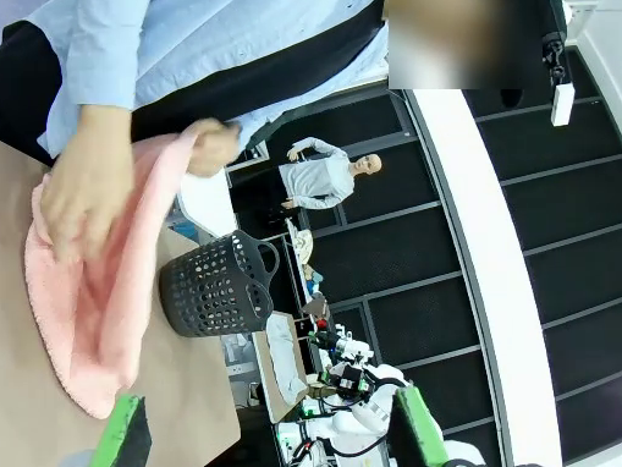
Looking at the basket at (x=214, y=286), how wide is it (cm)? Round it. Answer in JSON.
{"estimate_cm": 21}

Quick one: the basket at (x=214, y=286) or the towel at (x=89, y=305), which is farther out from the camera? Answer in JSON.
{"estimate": "basket"}

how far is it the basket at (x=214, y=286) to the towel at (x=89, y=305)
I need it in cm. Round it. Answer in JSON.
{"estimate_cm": 33}

